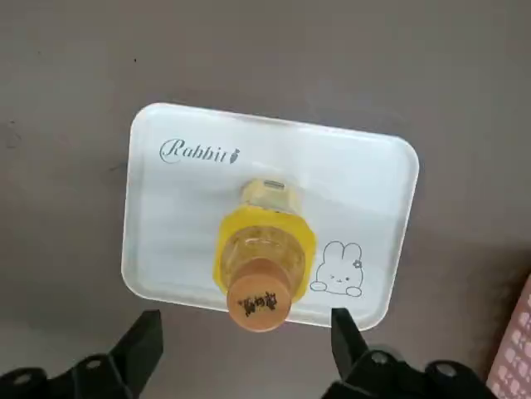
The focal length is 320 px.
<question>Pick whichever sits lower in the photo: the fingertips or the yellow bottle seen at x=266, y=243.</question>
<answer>The fingertips.</answer>
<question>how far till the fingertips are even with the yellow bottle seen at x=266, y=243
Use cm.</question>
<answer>Approx. 1.8 centimeters.</answer>
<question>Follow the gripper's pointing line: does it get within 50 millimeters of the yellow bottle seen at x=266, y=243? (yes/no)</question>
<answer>Yes.</answer>
